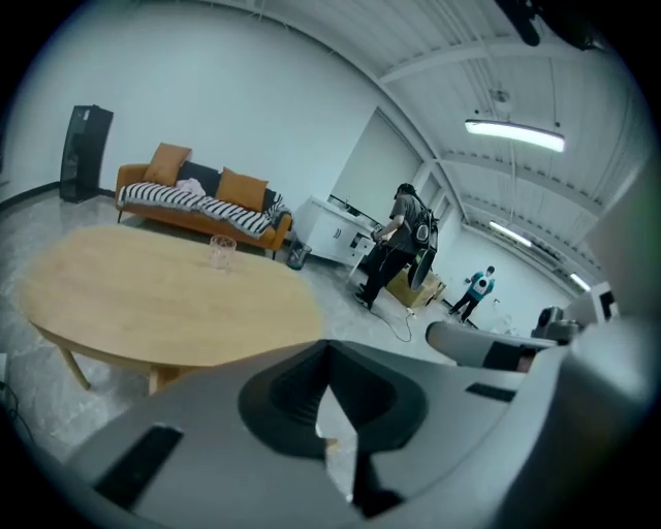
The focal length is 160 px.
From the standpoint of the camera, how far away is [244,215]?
1.31 meters

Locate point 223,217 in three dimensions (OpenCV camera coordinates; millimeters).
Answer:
(-888, -399, 1149)

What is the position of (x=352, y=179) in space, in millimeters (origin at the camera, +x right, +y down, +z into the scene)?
(383, -1351, 2275)

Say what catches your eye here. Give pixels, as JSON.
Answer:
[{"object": "clear glass", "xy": [221, 252]}]

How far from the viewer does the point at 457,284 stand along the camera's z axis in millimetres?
4206

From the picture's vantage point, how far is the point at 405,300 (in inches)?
92.77

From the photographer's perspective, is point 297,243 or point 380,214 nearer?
point 297,243

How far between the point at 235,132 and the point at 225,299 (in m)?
1.92

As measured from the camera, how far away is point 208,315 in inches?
12.47

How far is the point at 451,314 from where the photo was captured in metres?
3.54

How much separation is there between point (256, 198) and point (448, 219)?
4718 mm

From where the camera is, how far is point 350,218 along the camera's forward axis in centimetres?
190.0

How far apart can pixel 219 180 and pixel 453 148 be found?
12.339 feet

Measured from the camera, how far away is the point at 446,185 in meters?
3.06

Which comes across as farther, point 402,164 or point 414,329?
point 402,164

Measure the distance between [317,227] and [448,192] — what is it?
3791 millimetres

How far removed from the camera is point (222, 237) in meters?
0.50

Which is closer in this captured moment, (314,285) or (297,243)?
(314,285)
